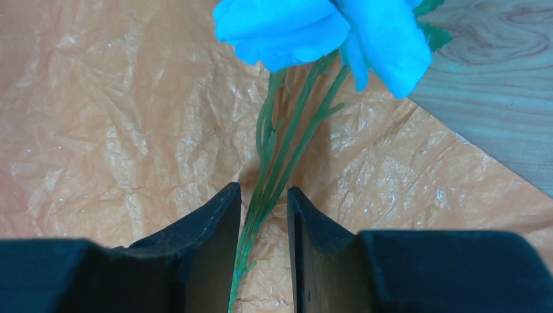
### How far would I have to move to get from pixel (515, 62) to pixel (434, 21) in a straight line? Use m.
It comes to 0.041 metres.

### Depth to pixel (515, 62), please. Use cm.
13.0 centimetres, roughly.

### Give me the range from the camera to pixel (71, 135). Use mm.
About 159 millimetres from the camera.

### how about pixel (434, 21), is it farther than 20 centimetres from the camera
no

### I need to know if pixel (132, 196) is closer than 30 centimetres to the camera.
yes

